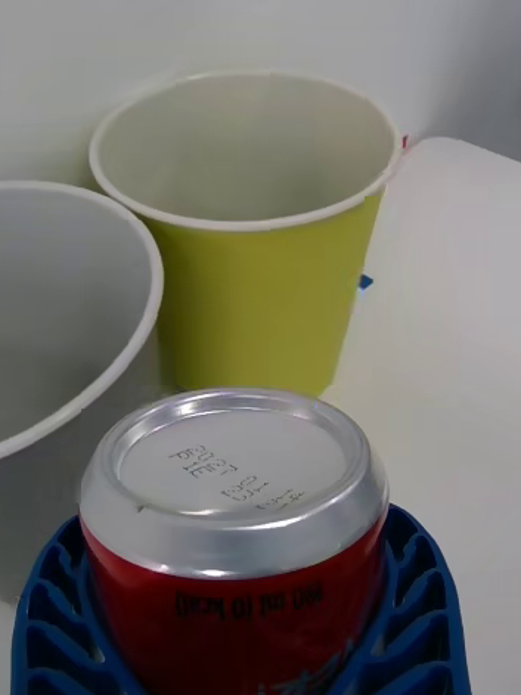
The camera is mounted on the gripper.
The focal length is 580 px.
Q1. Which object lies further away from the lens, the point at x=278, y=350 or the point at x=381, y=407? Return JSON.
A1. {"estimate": "point at x=381, y=407"}

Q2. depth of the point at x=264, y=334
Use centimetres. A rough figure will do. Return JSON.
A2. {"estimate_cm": 40}

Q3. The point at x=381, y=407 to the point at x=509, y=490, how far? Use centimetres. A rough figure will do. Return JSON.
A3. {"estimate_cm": 12}

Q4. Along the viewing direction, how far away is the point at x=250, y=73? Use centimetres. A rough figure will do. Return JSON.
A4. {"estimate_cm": 45}

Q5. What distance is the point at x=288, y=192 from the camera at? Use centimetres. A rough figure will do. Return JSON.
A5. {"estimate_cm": 50}

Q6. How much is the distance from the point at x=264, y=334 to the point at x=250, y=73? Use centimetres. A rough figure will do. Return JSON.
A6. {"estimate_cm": 22}

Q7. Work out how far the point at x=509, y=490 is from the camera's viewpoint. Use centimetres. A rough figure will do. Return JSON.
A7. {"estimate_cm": 46}

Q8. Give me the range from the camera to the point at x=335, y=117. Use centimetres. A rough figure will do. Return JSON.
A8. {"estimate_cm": 44}

